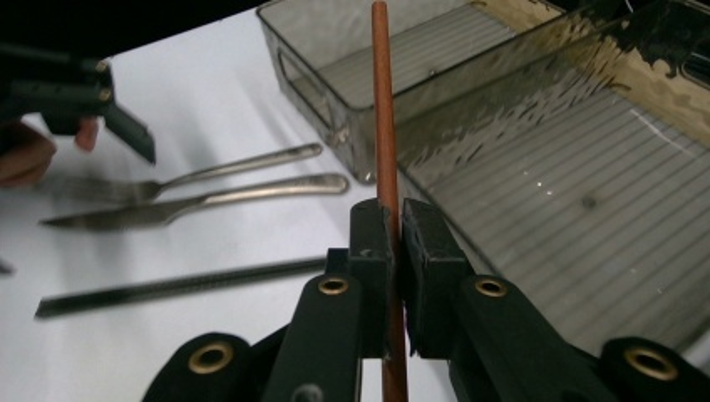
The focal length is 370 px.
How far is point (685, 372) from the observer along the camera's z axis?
5.0cm

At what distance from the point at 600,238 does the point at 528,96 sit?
4.27 inches

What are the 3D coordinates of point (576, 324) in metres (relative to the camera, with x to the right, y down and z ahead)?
(0.129, 0.071, 0.209)

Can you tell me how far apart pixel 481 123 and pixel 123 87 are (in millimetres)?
351

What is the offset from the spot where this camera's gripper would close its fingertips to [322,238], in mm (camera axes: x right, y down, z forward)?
(-31, 20, 142)

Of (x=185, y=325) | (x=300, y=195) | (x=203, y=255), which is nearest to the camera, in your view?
(x=185, y=325)

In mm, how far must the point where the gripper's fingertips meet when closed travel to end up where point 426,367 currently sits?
128

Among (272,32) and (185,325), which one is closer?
(185,325)

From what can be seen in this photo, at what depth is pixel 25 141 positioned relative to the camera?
0.822ft

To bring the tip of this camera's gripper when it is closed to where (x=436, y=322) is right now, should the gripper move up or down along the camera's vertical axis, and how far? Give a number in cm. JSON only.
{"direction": "down", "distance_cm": 1.8}

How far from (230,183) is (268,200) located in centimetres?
3.7

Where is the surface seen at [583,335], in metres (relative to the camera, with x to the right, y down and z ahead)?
(0.130, 0.077, 0.206)

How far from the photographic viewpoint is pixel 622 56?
11.50 inches

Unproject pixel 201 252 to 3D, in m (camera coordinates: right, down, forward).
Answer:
(-0.108, 0.036, 0.256)

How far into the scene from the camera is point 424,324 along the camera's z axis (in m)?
0.07

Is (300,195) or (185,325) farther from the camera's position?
(300,195)

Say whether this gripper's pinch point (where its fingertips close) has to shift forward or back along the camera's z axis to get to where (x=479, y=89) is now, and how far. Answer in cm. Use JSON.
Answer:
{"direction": "forward", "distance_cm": 10.9}

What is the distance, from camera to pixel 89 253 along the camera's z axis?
261 millimetres

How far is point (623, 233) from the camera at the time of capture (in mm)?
239

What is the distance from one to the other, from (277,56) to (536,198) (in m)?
0.23

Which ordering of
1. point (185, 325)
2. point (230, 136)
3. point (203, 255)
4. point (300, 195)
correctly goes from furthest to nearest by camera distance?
point (230, 136) → point (300, 195) → point (203, 255) → point (185, 325)

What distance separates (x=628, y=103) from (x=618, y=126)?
3.3cm

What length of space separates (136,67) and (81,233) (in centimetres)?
20.6

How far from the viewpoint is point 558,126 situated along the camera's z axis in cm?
29.7

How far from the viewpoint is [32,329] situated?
9.15 inches

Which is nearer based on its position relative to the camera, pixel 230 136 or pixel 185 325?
pixel 185 325

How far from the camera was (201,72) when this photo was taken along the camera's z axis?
0.38m
